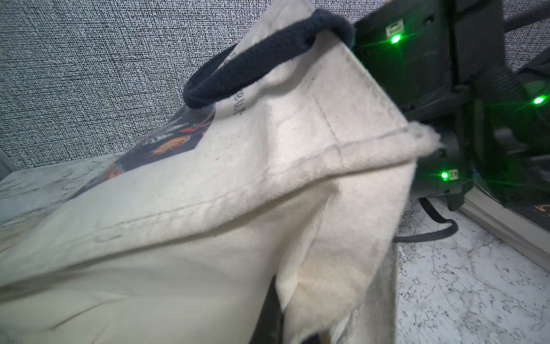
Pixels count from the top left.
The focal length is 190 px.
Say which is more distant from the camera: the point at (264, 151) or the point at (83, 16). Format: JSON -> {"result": "point at (83, 16)"}
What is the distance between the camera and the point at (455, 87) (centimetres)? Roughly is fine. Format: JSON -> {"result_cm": 10}
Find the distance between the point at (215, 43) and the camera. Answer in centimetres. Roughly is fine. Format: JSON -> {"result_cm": 48}
